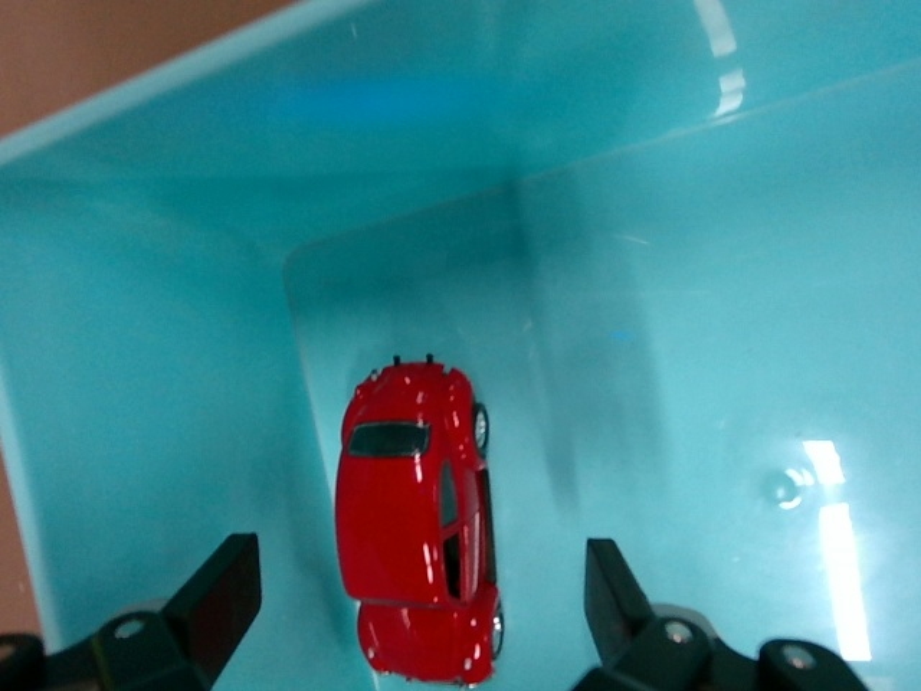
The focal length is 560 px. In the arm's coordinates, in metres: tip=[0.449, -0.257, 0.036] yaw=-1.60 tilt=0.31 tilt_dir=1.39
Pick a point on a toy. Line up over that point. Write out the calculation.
Toy: at (413, 514)
Spot straight below the gripper: (427, 550)
Gap right in the picture: about -0.003 m
Gap up in the picture: about 0.012 m
Picture right, in the arm's axes = (cos(yaw), sin(yaw)) = (cos(-1.60), sin(-1.60)) = (-0.029, -1.000)
Picture up, in the arm's axes = (-sin(yaw), cos(yaw)) = (1.000, -0.029)
Move = gap right * picture right + gap up * picture up = -0.003 * (-0.029, -1.000) + 0.012 * (1.000, -0.029) = (0.012, 0.003) m
Target = tip + move = (0.449, -0.257) + (0.012, 0.003) = (0.461, -0.254) m
Length of the move = sqrt(0.012^2 + 0.003^2) = 0.012 m
Lined up to begin with (within 0.02 m)? 0.012 < 0.02, so yes
